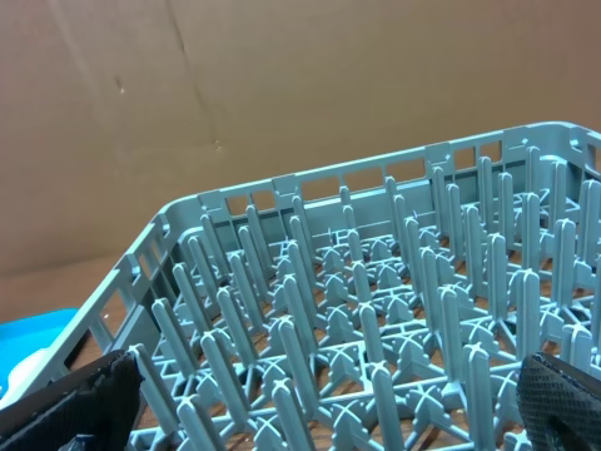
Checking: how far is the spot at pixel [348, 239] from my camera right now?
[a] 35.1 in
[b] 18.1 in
[b]
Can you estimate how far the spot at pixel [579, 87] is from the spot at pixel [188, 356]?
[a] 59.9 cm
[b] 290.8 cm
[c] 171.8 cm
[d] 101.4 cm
[a]
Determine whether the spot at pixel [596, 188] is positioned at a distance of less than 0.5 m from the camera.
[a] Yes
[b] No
[a]
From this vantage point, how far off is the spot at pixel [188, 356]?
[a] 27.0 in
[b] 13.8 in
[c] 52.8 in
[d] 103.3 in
[b]
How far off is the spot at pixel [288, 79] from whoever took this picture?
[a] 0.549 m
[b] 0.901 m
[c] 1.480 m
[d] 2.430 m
[a]
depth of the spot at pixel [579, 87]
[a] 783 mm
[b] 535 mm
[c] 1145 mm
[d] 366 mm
[b]
